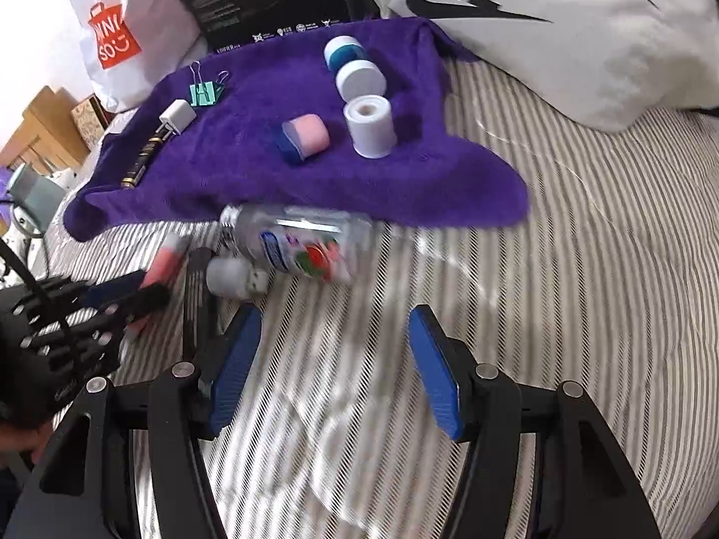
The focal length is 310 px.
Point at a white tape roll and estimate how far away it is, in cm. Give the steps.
Pixel: (369, 119)
Edges: (349, 131), (392, 122)
Size in the image = √((392 − 349)² + (131 − 122)²) = 44 px
Real size ≈ 2.7 cm
Distance = focal length × real size / size in the image = 310 × 2.7 / 44 = 19.0 cm
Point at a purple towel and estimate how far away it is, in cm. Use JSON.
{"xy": [436, 180], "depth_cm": 13.9}
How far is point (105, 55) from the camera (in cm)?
29.6
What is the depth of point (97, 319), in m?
0.131
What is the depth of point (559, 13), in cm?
12.3
